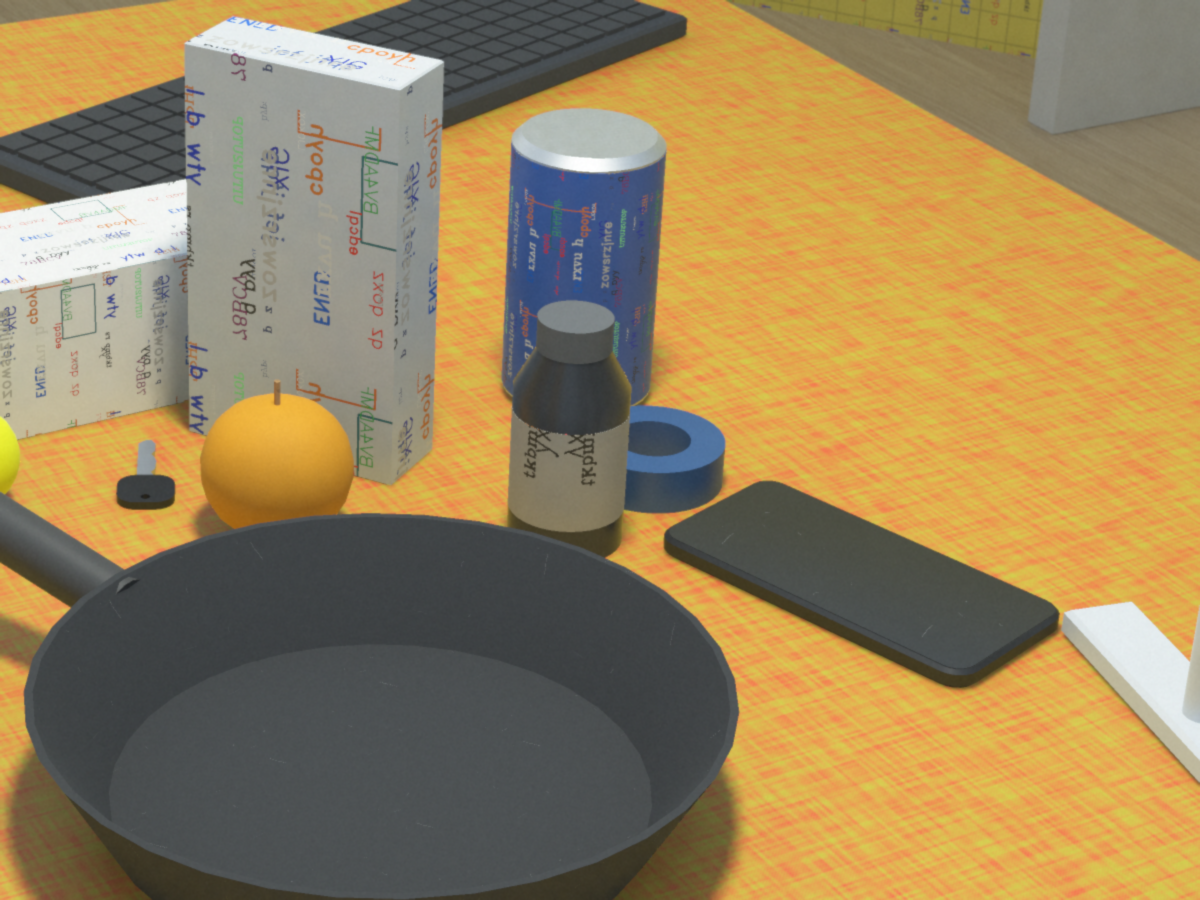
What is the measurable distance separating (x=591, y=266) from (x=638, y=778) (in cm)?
28.6

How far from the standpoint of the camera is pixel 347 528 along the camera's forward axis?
3.535 ft

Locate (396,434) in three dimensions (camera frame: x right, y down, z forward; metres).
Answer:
(-0.084, -0.006, 1.188)

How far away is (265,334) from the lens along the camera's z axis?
1.19 meters

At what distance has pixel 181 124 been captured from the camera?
58.83 inches

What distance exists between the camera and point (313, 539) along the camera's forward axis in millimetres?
1075

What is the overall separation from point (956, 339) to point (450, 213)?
0.27m

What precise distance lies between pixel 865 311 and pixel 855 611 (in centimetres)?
29.6

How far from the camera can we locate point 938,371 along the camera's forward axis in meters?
1.32

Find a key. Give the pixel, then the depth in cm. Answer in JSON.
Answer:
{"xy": [145, 484], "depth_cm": 117.8}

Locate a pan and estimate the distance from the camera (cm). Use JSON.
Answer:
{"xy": [370, 709], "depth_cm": 103.8}

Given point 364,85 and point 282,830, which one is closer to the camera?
point 282,830

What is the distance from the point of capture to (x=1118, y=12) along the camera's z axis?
12.189 ft

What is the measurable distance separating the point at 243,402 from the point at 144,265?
0.11 m

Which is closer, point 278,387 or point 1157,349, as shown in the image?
point 278,387

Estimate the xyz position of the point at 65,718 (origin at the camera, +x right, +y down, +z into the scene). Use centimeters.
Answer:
(-18.1, 9.1, 97.7)

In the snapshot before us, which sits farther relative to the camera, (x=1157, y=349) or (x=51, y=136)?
(x=51, y=136)

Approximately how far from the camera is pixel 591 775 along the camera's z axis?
1.01 m

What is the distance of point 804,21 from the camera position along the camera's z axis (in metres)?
4.10
